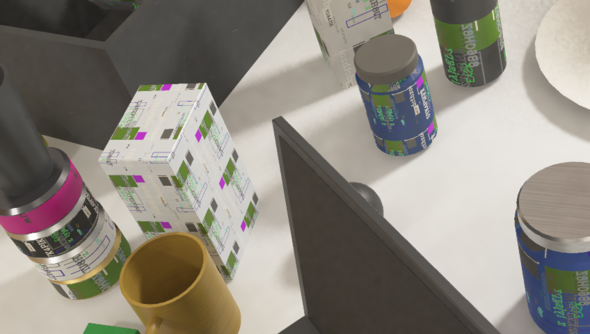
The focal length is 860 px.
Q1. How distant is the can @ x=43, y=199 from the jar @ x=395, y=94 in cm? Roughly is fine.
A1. 33 cm

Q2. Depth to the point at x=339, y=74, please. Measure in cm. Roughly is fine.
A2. 95 cm

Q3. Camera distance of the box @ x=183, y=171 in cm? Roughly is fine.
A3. 73 cm

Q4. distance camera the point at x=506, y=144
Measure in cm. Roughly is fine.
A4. 84 cm

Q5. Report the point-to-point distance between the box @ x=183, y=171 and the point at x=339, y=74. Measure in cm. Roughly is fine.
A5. 28 cm

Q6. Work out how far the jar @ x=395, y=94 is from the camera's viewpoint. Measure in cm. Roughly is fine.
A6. 81 cm

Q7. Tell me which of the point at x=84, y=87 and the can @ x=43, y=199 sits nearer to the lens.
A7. the can @ x=43, y=199

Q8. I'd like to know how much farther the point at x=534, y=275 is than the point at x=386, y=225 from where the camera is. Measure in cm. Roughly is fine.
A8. 11 cm

